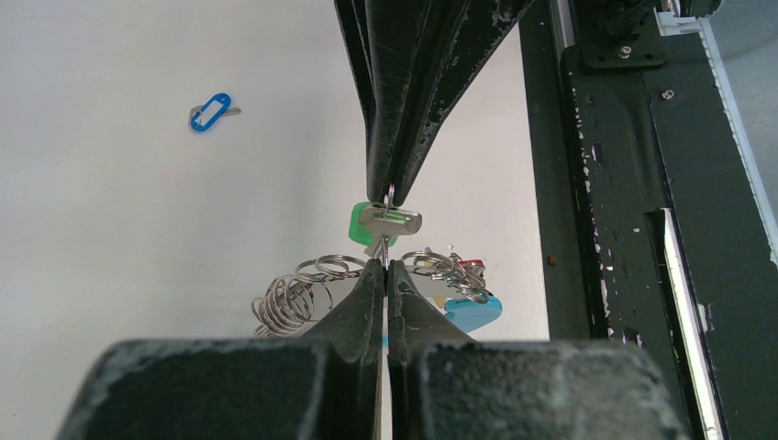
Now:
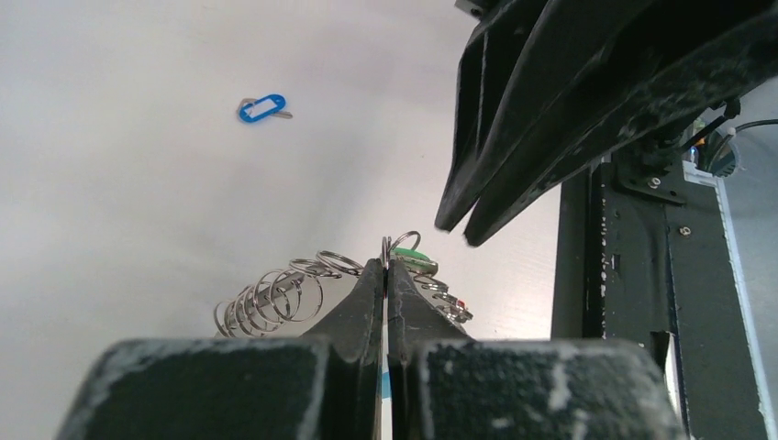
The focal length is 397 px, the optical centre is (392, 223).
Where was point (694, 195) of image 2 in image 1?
[674, 50]
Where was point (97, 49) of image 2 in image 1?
[48, 107]
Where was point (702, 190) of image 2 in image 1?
[684, 40]
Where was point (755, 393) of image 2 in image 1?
[765, 244]
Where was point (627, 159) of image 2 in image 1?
[592, 34]
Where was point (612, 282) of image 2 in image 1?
[596, 175]
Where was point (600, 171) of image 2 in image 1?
[565, 58]
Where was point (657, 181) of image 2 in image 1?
[627, 50]
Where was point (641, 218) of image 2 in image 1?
[618, 96]
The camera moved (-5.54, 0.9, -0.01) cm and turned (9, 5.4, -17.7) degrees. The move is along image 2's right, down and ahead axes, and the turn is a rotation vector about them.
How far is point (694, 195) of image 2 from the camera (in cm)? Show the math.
In image 1: (674, 50)
Lens distortion: small
Without the rotation = (674, 50) rotated by (-9, -5.4, 17.7) degrees = (638, 205)
Disparity in x = 638 - 694 = -56 px
Pixels from centre = 638 - 392 = 246 px
Depth = (focal length * move right - pixels from centre * move ahead) / disparity = (397 * (-5.54) - 246 * (-0.01)) / (-56) = (-2199.38 - (-2.46)) / (-56) = -2196.92 / (-56) = 39.2 cm
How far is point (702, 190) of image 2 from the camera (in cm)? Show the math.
In image 1: (684, 40)
Lens distortion: small
Without the rotation = (684, 40) rotated by (-9, -5.4, 17.7) degrees = (648, 199)
Disparity in x = 648 - 702 = -54 px
Pixels from centre = 648 - 392 = 256 px
Depth = (focal length * move right - pixels from centre * move ahead) / disparity = (397 * (-5.54) - 256 * (-0.01)) / (-54) = (-2199.38 - (-2.56)) / (-54) = -2196.82 / (-54) = 40.7 cm
